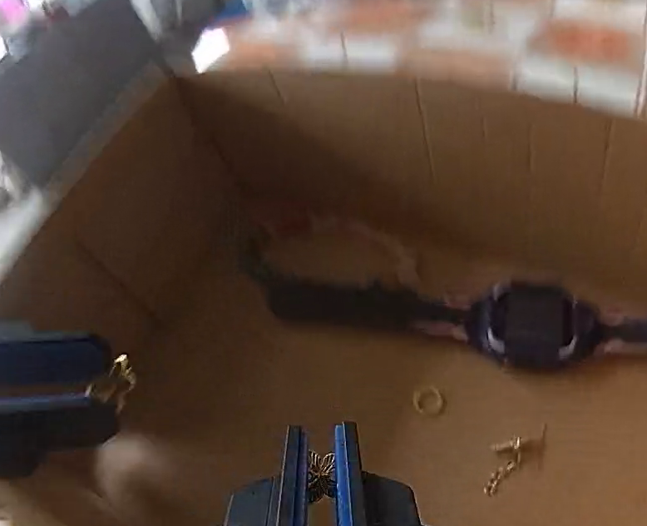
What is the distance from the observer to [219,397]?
0.865ft

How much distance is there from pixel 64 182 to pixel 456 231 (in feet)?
0.673

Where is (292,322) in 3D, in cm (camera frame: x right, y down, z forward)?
(-1.7, 3.2, 27.5)

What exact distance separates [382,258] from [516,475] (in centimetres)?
13.3

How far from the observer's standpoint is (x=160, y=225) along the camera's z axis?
30.9cm

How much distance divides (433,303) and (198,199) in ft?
0.562

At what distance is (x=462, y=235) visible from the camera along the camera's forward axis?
247mm

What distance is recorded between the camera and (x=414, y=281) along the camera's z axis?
0.857 feet

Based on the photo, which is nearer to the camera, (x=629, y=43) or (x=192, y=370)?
(x=192, y=370)

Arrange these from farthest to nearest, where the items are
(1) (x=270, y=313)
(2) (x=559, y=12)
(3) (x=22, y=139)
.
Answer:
(3) (x=22, y=139), (2) (x=559, y=12), (1) (x=270, y=313)

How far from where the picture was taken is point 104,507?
0.778 feet

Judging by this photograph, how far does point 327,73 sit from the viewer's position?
20.8 centimetres

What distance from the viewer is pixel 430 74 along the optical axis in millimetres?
185

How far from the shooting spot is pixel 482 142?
0.637 ft

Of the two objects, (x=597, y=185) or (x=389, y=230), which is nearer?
(x=597, y=185)

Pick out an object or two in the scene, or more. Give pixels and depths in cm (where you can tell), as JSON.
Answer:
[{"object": "dark watch", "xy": [532, 325], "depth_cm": 22.0}, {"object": "gold ring", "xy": [428, 400]}, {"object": "small gold ornament", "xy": [320, 471]}]

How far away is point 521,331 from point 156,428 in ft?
0.654

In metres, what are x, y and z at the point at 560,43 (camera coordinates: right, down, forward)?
(0.184, -0.178, 0.348)
